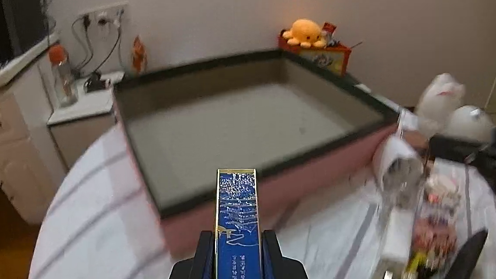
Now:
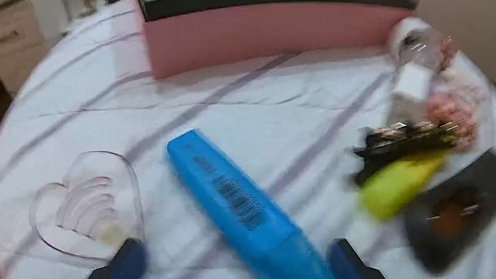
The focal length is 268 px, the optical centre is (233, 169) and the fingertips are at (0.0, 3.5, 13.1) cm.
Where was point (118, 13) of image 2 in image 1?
[112, 155]
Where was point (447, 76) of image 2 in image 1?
[426, 187]
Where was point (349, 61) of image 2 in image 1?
[340, 203]
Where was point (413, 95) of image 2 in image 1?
[398, 256]
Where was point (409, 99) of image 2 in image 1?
[395, 260]
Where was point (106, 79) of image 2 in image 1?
[125, 261]
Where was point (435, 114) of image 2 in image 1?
[417, 245]
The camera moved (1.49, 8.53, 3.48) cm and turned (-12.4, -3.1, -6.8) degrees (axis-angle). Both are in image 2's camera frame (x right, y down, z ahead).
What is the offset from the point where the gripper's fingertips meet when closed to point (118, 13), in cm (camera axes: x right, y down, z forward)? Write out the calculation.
In image 1: (112, 155)
Lens distortion: too large to triangulate
Depth by eye: about 23.3 cm
Right of the camera: about -12.4 cm
Down from the camera: about -16.8 cm
From the fingertips = (right, down, depth) - fingertips = (-12.4, -16.8, 23.3) - (0.0, 3.5, 13.1) = (-12.4, -20.3, 10.2) cm
Between the fingers? no
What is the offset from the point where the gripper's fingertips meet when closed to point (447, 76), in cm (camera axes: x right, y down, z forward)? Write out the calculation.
In image 1: (426, 187)
Lens distortion: too large to triangulate
Depth by eye: about 19.7 cm
Right of the camera: about 21.9 cm
Down from the camera: about -9.5 cm
From the fingertips = (right, down, depth) - fingertips = (21.9, -9.5, 19.7) - (0.0, 3.5, 13.1) = (21.9, -13.0, 6.6) cm
Between the fingers? no
